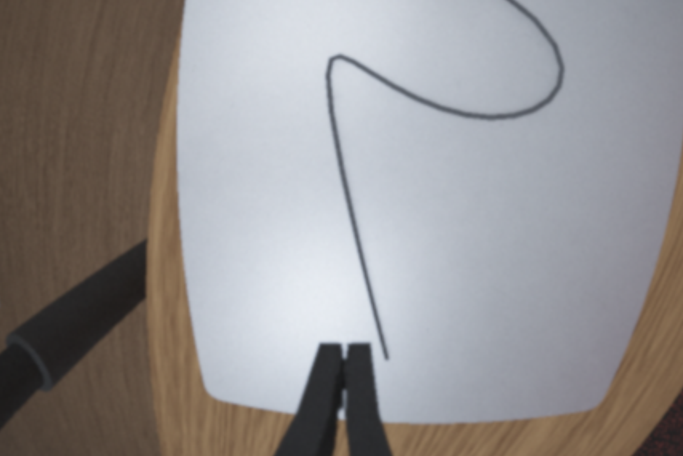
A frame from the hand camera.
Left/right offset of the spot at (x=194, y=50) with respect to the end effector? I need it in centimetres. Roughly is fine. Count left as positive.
12
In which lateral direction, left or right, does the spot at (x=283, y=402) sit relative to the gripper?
left
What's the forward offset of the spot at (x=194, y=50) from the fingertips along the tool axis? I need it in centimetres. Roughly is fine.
16
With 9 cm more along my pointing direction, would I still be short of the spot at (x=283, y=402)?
yes
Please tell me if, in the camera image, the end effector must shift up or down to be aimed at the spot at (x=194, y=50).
up
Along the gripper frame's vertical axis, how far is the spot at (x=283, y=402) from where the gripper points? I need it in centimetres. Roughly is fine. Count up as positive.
-19
